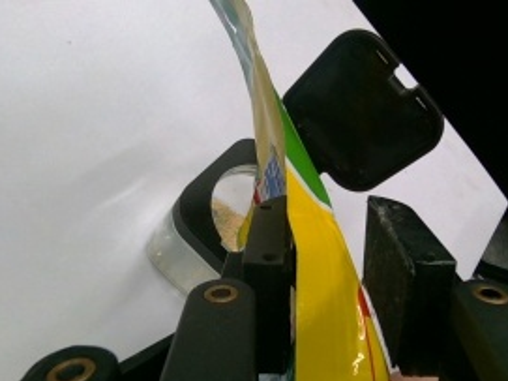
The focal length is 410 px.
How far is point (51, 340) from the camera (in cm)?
22.4
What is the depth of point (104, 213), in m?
0.259
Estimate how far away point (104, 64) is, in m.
0.290
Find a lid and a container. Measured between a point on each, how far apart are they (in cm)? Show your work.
Lid: at (360, 107), depth ≈ 21.0 cm
Container: at (207, 201), depth ≈ 20.8 cm
Gap in the image plane ≈ 9.2 cm
Depth gap = 21.0 - 20.8 = 0.2 cm
Total distance = sqrt(gap in the image plane^2 + depth gap^2) = sqrt(9.2^2 + 0.2^2) = 9.2 cm
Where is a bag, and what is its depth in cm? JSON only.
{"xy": [327, 310], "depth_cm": 8.3}
